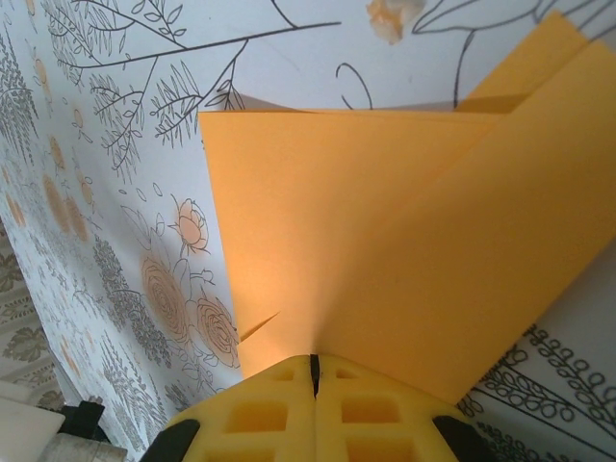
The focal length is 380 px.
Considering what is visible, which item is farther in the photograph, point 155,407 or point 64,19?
point 155,407

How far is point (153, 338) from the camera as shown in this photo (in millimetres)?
188

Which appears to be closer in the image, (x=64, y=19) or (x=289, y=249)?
(x=289, y=249)

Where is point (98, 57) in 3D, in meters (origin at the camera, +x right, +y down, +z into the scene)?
(-0.074, -0.061, 0.130)

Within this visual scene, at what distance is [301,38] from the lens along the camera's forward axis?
0.067 m

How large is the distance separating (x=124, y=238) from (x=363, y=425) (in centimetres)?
14.7

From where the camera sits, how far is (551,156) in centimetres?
4.6

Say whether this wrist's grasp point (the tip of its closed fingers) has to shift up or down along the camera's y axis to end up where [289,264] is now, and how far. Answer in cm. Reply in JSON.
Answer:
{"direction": "up", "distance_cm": 2.8}

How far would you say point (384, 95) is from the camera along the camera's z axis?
0.196 ft

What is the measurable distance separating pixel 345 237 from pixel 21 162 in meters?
0.317

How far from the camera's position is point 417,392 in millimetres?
71

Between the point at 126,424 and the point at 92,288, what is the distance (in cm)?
15.7

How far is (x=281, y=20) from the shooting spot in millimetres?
69

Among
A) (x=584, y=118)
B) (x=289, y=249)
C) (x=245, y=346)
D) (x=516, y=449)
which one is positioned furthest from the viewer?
(x=245, y=346)

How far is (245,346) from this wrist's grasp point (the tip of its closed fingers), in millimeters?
32

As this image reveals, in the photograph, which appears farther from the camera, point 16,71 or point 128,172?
point 16,71

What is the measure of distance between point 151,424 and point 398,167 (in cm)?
27.3

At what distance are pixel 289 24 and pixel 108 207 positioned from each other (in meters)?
0.141

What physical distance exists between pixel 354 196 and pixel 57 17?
152 millimetres

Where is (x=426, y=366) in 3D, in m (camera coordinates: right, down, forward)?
(0.021, 0.025, 0.069)

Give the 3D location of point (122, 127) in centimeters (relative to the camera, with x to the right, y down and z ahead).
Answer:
(-6.7, -3.7, 13.4)

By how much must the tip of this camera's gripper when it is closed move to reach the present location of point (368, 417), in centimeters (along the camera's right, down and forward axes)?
(1.0, 0.0, -2.1)

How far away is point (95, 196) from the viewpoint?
182 millimetres

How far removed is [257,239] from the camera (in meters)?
0.094

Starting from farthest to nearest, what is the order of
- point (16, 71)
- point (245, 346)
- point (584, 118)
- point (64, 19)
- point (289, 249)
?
point (16, 71)
point (64, 19)
point (245, 346)
point (289, 249)
point (584, 118)

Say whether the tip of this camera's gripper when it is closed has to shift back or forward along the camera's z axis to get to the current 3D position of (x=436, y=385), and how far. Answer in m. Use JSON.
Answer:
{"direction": "back", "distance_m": 0.024}

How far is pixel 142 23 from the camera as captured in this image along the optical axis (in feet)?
0.338
